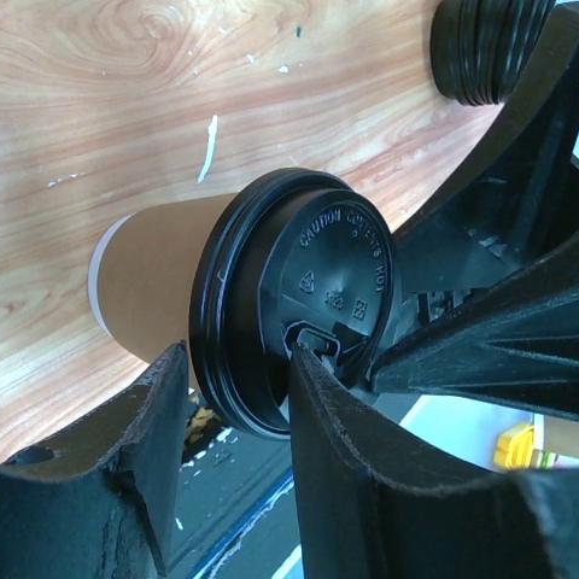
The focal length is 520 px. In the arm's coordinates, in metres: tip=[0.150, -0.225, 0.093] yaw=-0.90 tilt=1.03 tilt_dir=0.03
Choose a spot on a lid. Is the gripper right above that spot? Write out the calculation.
Lid: at (294, 280)
Going straight down, the gripper lands at: (237, 355)
Error right in the picture ≈ 0.016 m
Error up in the picture ≈ 0.020 m
Picture right, in the arm's axes = (cos(yaw), sin(yaw)) = (cos(-0.90), sin(-0.90)) = (0.622, -0.783)
Picture up, in the arm's axes = (-sin(yaw), cos(yaw)) = (0.783, 0.622)
Move = error right × picture right + error up × picture up = 0.016 × (0.622, -0.783) + 0.020 × (0.783, 0.622) = (0.026, 0.000) m
Target = tip + move = (0.150, -0.225) + (0.026, 0.000) = (0.176, -0.225) m
Length of the move = √(0.026² + 0.000²) = 0.026 m
Lined up (within 0.02 m)? 0.026 ≥ 0.02, so no
